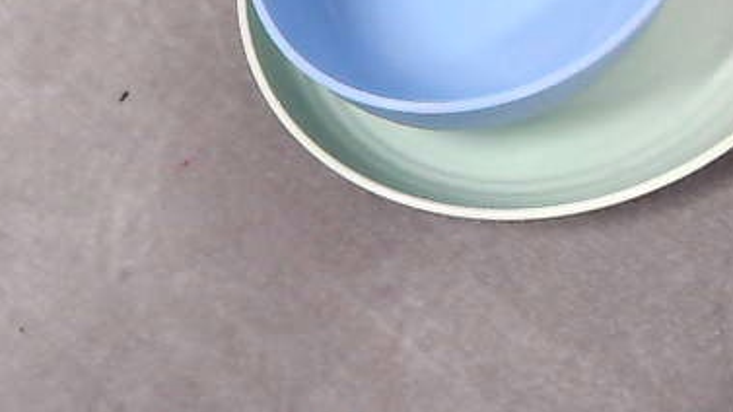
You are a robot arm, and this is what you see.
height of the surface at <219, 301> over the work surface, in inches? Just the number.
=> 0.0
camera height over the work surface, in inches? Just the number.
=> 10.9
